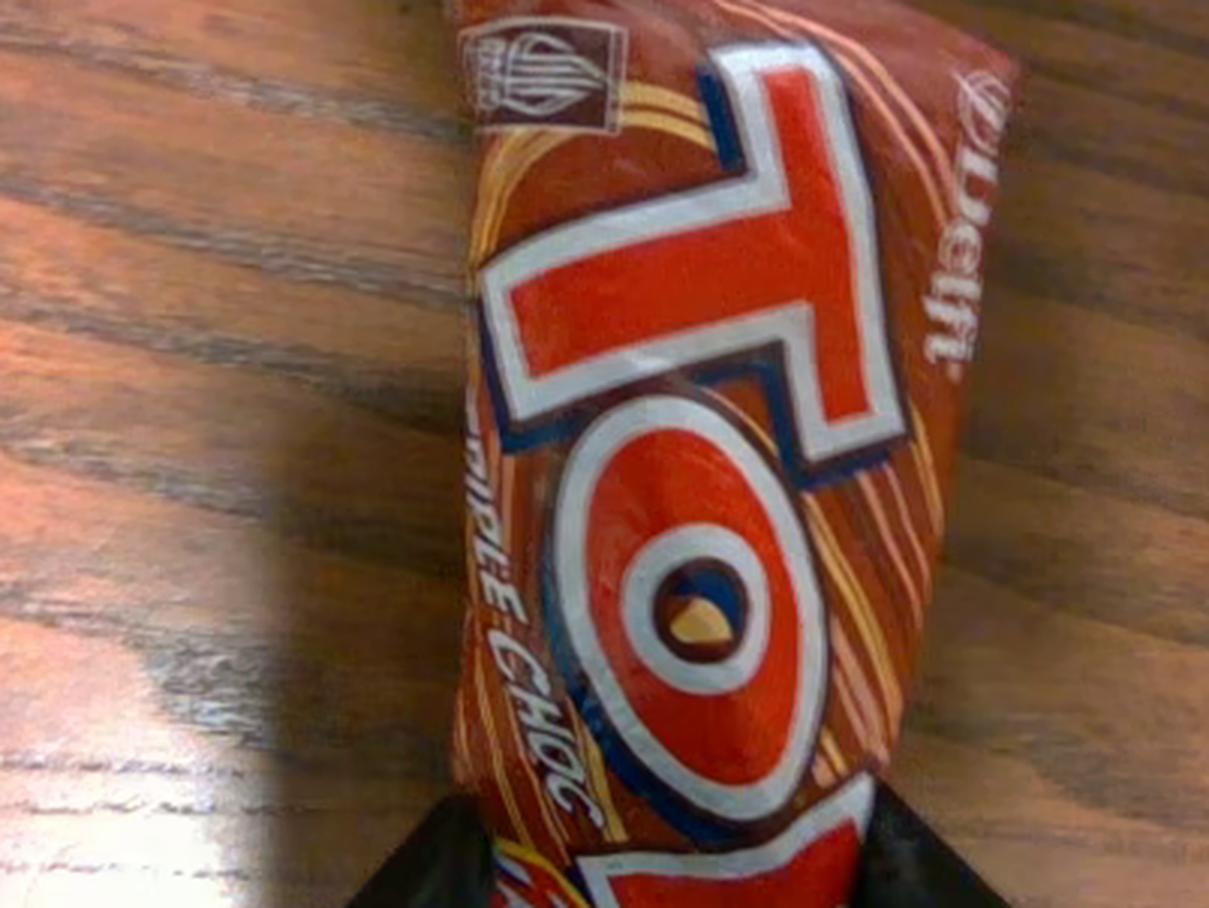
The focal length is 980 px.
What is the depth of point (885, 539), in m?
0.078
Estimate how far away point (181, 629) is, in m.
0.093
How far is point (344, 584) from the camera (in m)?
0.095
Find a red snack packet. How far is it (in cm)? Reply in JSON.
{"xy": [744, 130], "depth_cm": 7.2}
